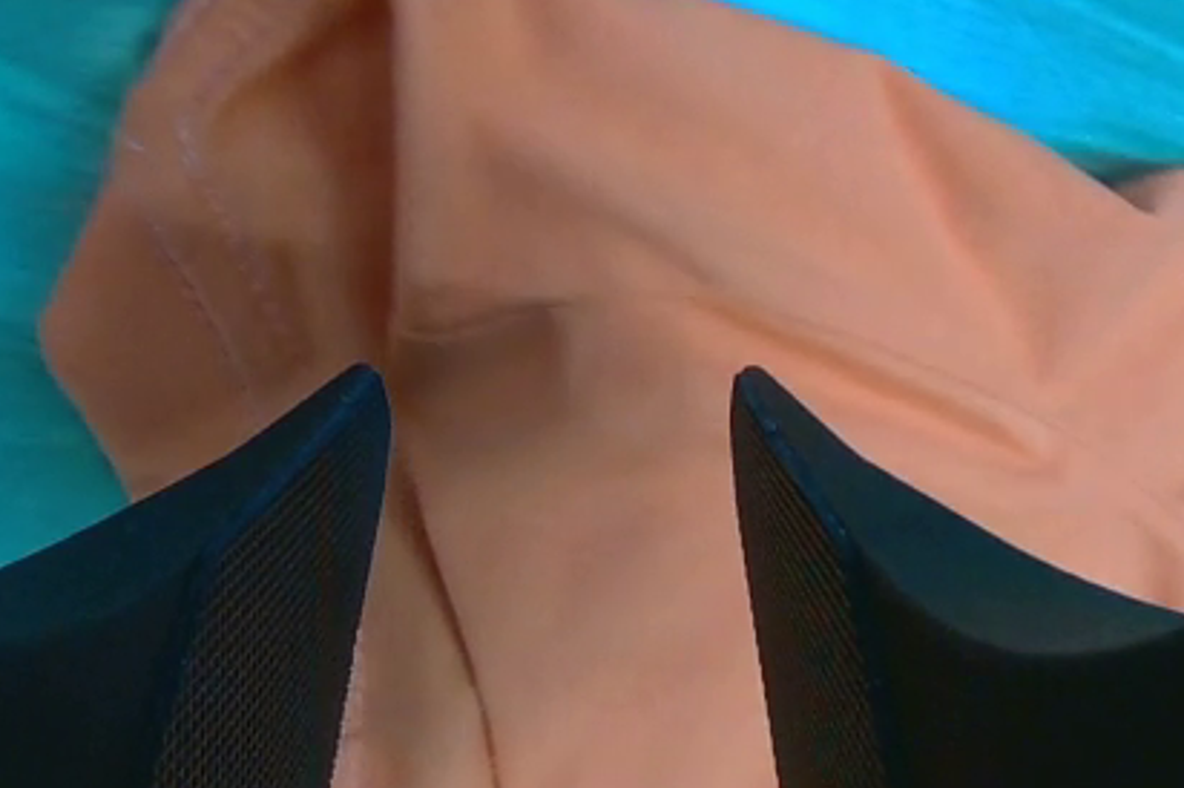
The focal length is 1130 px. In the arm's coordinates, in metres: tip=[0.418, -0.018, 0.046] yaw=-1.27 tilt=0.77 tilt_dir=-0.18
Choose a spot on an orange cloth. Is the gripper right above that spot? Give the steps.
Orange cloth: pixel (472, 159)
Where the gripper would land: (498, 352)
Error right in the picture ~ -0.004 m
Error up in the picture ~ 0.030 m
Picture right, in the arm's axes = (cos(yaw), sin(yaw)) = (cos(-1.27), sin(-1.27)) = (0.296, -0.955)
Picture up, in the arm's axes = (-sin(yaw), cos(yaw)) = (0.955, 0.296)
Move = error right * picture right + error up * picture up = -0.004 * (0.296, -0.955) + 0.030 * (0.955, 0.296) = (0.027, 0.013) m
Goal = tip + move = (0.418, -0.018) + (0.027, 0.013) = (0.445, -0.005) m
Distance to move = sqrt(0.027**2 + 0.013**2) = 0.030 m
Lined up (within 0.02 m)? 0.030 >= 0.02, so no
